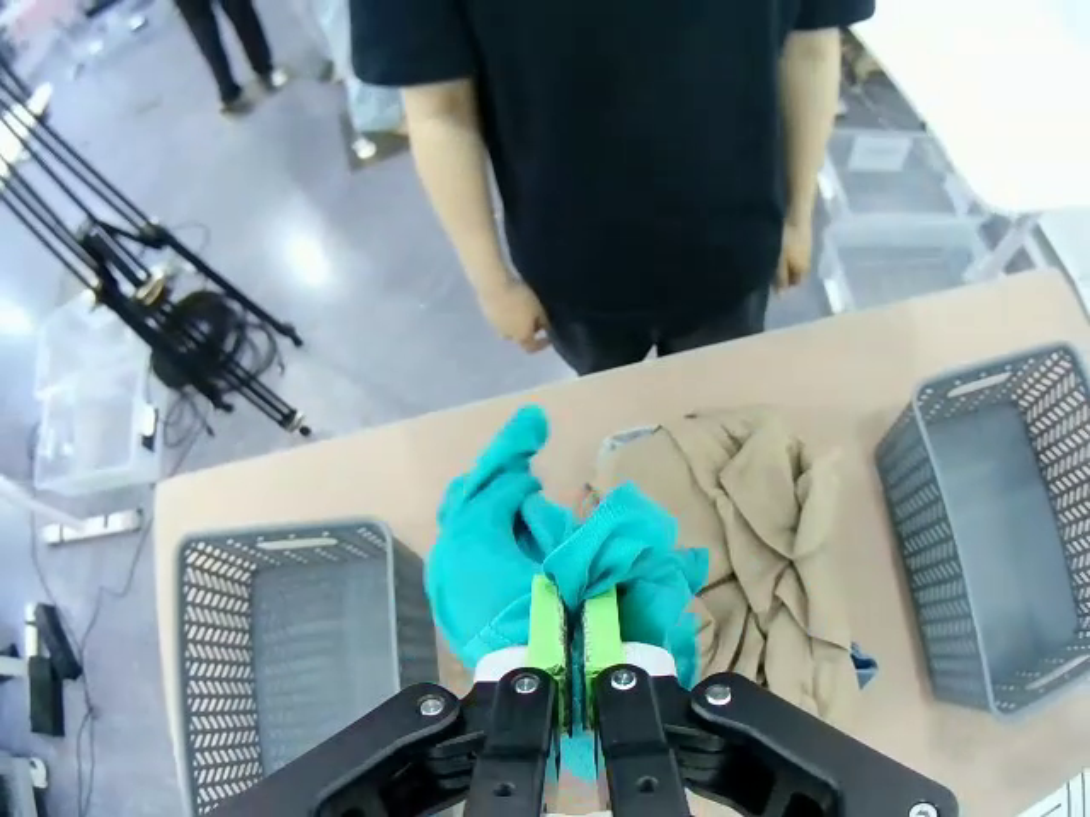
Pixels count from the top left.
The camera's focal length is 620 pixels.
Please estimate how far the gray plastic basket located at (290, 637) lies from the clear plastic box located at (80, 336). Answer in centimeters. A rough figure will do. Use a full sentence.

The real-world distance between the gray plastic basket located at (290, 637) and the clear plastic box located at (80, 336) is approximately 204 cm.

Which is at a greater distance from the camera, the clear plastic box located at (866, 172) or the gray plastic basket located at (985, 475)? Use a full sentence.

Of the clear plastic box located at (866, 172) and the gray plastic basket located at (985, 475), the one farther from the camera is the clear plastic box.

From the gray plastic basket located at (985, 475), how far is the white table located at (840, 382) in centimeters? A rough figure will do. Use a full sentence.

The gray plastic basket located at (985, 475) and the white table located at (840, 382) sit about 19 cm from each other.

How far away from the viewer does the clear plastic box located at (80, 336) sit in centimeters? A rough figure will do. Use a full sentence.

The camera is separated from the clear plastic box located at (80, 336) by 186 cm.

